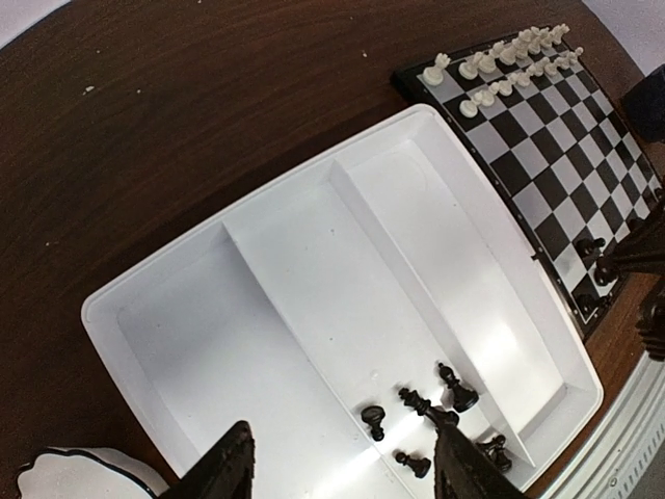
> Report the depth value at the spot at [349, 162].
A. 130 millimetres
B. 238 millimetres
B. 238 millimetres
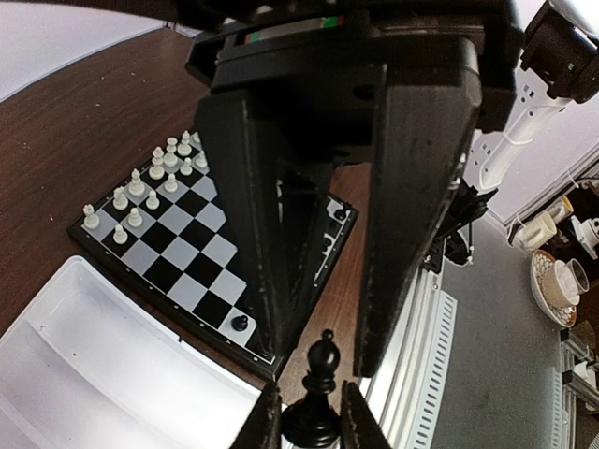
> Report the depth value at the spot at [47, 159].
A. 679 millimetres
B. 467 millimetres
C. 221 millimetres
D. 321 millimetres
D. 321 millimetres
